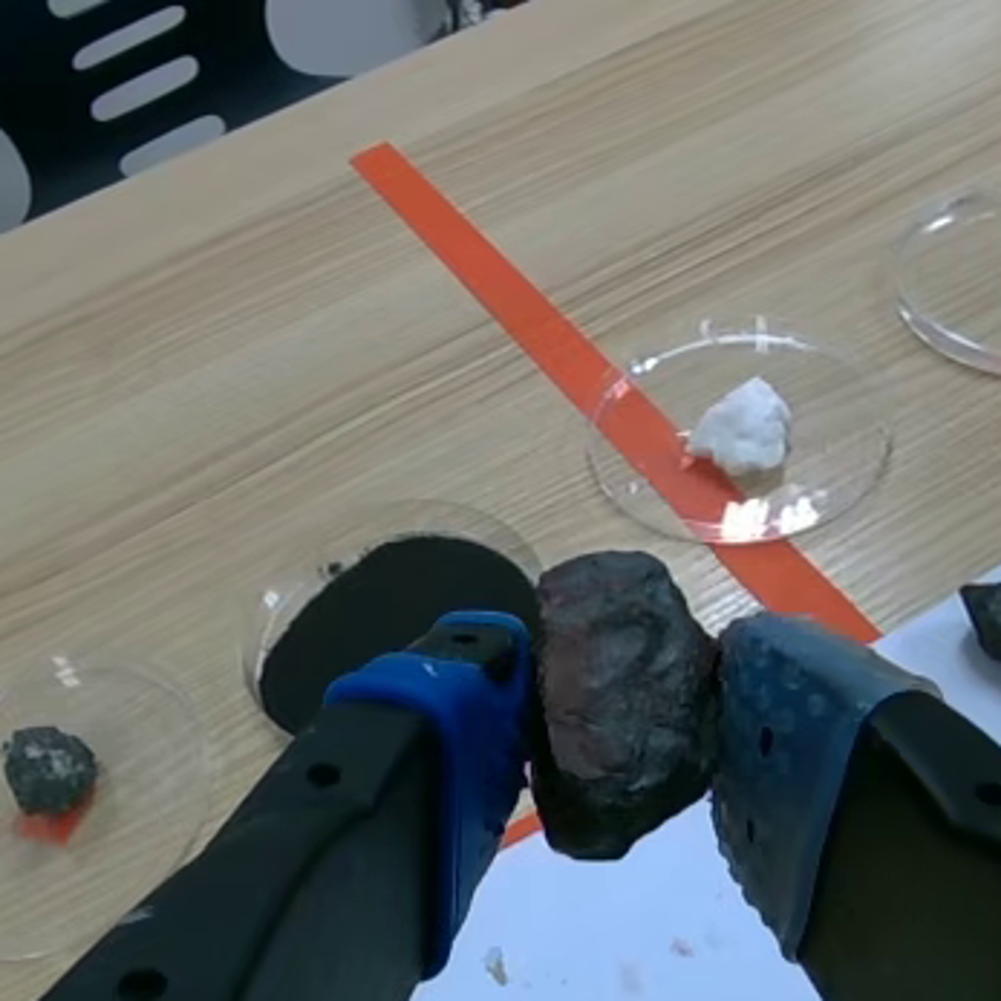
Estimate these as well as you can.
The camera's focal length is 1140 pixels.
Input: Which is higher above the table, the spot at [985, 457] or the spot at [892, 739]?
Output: The spot at [892, 739]
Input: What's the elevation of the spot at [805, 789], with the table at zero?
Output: 14.7cm
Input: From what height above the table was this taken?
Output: 25.6cm
